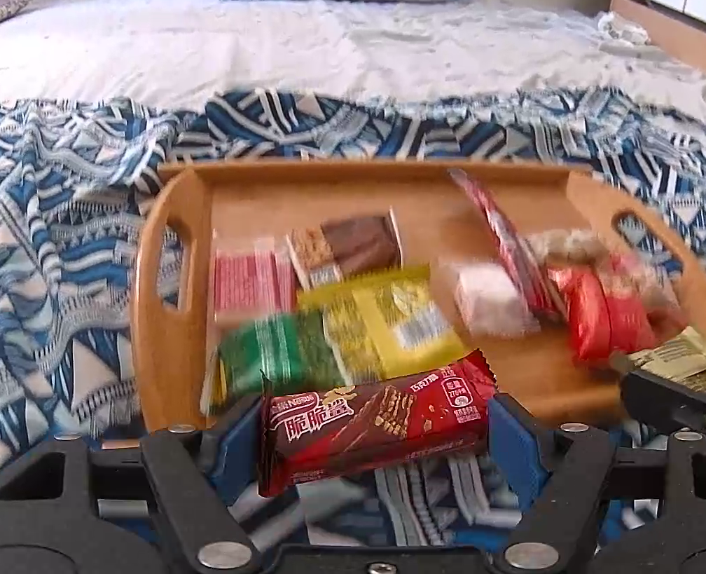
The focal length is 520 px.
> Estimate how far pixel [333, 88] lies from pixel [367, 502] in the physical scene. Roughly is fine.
about 20 inches
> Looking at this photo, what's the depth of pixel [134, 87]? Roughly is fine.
about 22 inches
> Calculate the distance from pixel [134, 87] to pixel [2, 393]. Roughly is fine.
about 19 inches
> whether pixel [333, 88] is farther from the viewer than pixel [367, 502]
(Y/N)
Y
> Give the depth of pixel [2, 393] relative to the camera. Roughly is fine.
about 8 inches
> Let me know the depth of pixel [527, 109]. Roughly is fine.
about 23 inches
